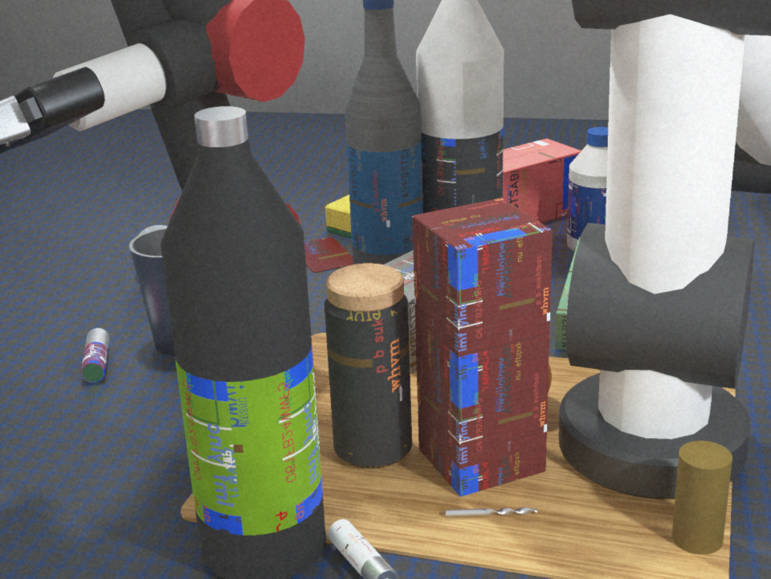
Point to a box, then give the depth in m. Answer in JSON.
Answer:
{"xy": [482, 342], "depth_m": 0.792}

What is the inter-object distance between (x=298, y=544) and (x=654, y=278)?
0.303 metres

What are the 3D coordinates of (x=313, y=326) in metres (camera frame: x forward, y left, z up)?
(1.108, 0.070, -0.037)

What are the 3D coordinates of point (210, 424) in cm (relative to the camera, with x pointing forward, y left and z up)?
(71.1, 11.0, -8.4)

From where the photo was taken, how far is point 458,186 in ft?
3.770

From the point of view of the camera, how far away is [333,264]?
1243 mm

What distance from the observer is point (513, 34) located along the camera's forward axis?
1670 mm

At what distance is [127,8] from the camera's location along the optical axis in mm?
829

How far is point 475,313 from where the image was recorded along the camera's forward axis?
0.780m

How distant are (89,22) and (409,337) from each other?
105.1cm

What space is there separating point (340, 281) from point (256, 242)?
0.568ft

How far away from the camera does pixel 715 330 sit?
0.773 meters

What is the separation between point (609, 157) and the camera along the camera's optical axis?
30.55 inches

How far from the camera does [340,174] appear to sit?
1.517 metres

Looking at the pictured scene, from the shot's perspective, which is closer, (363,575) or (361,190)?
(363,575)

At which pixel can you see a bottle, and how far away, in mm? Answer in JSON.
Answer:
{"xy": [244, 360], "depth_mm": 687}

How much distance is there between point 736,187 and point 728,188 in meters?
0.271

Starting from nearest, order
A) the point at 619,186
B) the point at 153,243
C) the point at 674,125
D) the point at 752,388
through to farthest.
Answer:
1. the point at 674,125
2. the point at 619,186
3. the point at 752,388
4. the point at 153,243

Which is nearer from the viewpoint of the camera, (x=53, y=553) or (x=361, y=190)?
(x=53, y=553)
